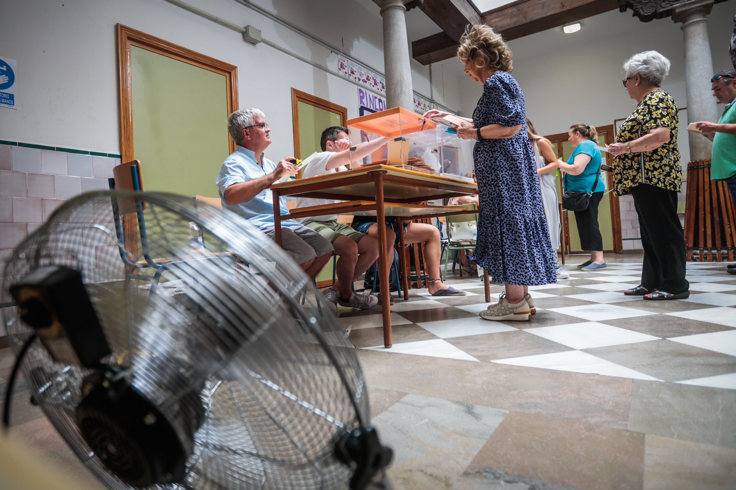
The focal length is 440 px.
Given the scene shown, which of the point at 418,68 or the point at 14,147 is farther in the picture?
the point at 418,68

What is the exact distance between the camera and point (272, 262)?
1.30 feet

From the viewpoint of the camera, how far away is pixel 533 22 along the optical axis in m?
5.87

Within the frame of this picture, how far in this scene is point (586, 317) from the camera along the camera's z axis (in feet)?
6.65

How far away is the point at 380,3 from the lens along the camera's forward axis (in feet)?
14.9

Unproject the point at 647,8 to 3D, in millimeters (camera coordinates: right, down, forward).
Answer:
(3342, -2835, 5381)

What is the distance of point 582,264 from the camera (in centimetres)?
473

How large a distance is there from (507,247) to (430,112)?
724mm

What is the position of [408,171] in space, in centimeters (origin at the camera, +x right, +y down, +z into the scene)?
(16, -30, 176)

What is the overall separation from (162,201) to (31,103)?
2.70 meters

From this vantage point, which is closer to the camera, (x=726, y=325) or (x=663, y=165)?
(x=726, y=325)

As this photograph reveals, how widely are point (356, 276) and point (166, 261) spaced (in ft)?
7.80

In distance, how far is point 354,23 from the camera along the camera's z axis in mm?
5187

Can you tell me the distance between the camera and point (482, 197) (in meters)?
2.06

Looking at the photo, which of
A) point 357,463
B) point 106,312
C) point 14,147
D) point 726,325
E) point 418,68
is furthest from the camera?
point 418,68

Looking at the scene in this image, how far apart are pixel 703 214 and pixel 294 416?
17.1ft

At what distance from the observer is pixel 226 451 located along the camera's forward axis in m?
0.42

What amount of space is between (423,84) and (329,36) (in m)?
2.56

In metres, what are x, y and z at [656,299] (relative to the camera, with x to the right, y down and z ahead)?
(1.53, 0.29, 2.38)

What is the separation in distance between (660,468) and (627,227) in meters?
7.66

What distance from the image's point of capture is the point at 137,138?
113 inches

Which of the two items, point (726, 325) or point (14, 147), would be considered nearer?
point (726, 325)

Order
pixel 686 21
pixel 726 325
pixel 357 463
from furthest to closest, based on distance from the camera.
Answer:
pixel 686 21 → pixel 726 325 → pixel 357 463
